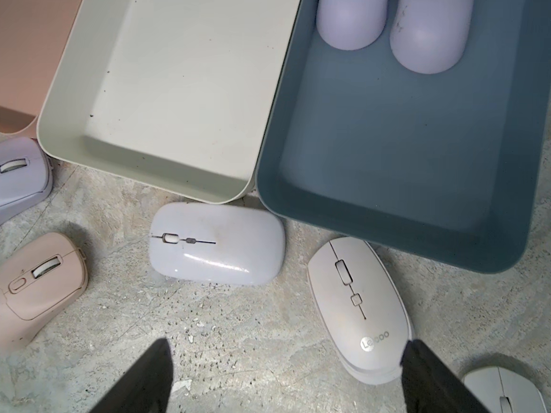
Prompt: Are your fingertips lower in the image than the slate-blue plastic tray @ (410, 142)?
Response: Yes.

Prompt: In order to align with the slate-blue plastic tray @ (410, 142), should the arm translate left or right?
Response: Right!

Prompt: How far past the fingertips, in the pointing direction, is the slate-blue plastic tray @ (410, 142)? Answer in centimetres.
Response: 19.1cm from the fingertips.

